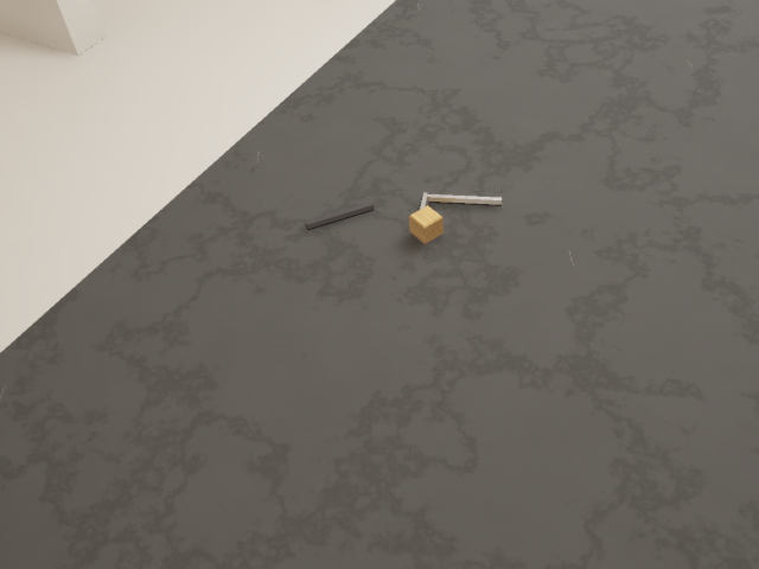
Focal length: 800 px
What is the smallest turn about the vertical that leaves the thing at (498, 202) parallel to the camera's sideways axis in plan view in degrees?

10 degrees

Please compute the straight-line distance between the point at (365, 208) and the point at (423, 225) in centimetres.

8.3cm

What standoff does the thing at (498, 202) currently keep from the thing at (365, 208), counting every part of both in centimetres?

4.7cm

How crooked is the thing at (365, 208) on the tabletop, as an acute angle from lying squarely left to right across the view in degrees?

20 degrees

